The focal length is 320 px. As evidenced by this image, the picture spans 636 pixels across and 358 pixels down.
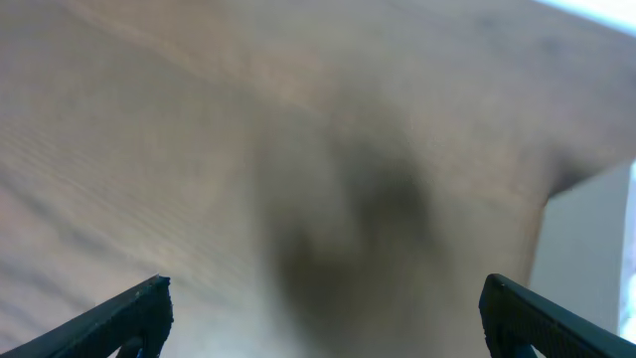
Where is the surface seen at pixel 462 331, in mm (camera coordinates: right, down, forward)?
(108, 116, 243)

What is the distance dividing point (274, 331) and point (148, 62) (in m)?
0.289

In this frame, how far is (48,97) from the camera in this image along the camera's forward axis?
302mm

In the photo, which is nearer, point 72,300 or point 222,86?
point 72,300

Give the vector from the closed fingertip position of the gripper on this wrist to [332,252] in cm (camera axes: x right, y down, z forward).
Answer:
(1.1, 2.5, 16.7)

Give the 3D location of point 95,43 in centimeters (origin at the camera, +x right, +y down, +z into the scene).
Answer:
(-23.6, -14.3, 33.5)

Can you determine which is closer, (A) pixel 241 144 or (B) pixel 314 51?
(A) pixel 241 144

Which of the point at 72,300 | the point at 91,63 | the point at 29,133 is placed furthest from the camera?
the point at 91,63

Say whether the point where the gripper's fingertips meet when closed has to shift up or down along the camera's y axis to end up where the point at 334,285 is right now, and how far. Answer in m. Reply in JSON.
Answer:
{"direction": "down", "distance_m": 0.049}

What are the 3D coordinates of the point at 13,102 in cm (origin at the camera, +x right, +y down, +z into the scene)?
(-28.5, -7.1, 29.7)

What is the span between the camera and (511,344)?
0.078m

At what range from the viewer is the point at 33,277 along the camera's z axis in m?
0.235

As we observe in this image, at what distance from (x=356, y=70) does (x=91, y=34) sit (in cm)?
28.5

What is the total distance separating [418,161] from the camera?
0.305m

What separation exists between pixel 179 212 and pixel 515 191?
301mm

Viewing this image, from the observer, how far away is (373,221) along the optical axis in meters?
0.276

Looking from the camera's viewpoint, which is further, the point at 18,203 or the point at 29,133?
the point at 29,133

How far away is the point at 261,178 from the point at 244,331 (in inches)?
4.82

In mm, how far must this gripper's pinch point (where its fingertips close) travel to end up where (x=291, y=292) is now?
161

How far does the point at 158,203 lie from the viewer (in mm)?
267

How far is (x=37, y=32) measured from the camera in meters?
0.336

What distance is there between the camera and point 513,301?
0.250 feet

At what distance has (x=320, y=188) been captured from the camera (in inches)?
11.23

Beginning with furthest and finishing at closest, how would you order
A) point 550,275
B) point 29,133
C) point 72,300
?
1. point 29,133
2. point 550,275
3. point 72,300

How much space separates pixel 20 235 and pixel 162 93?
0.163 metres

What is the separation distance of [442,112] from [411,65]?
2.69 inches

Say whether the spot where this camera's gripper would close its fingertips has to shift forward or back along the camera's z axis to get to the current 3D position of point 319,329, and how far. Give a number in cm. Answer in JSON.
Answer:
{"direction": "forward", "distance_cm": 14.1}
